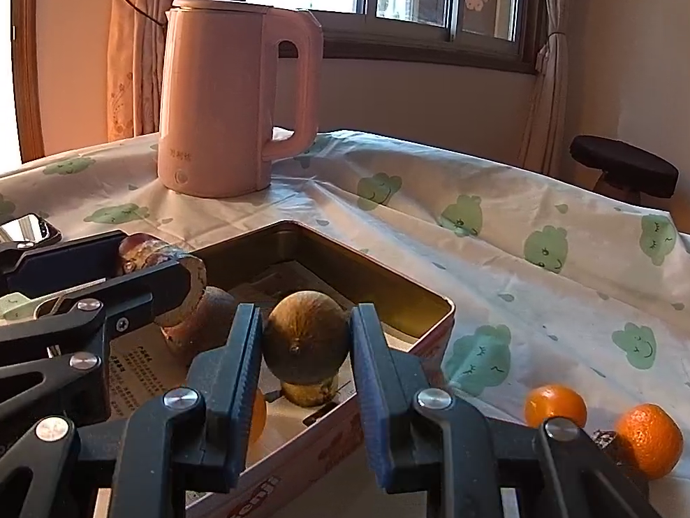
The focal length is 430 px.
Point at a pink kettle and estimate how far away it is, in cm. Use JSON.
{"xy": [217, 147], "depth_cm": 45.6}
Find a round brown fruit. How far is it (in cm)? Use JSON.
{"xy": [205, 330], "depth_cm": 21.8}
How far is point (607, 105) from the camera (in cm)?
197.8
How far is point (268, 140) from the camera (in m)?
0.483
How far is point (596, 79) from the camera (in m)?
1.998
